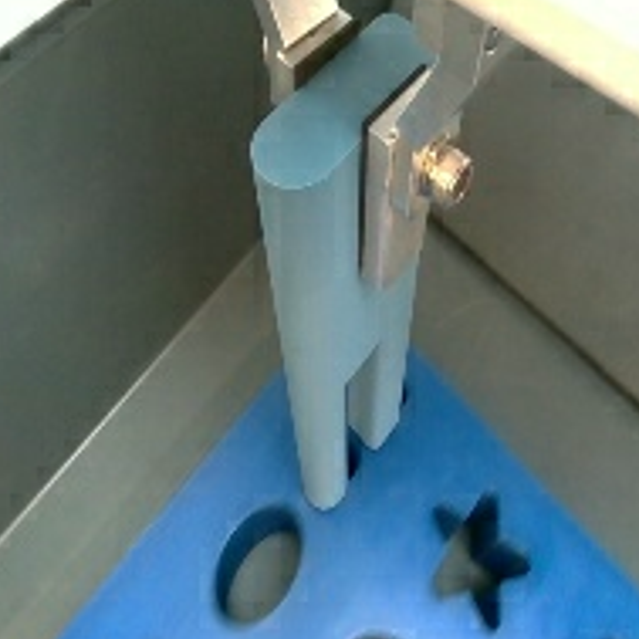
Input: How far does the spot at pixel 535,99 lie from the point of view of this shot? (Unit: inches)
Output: The depth is 12.1in.
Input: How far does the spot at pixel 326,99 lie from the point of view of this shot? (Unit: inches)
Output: The depth is 4.9in.
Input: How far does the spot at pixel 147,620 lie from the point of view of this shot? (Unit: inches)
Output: The depth is 8.7in.
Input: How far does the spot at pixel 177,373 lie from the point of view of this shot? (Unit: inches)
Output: The depth is 12.4in.
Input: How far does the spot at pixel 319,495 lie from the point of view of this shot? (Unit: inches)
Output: The depth is 8.9in.
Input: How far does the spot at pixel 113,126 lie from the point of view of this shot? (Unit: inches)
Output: The depth is 9.8in.
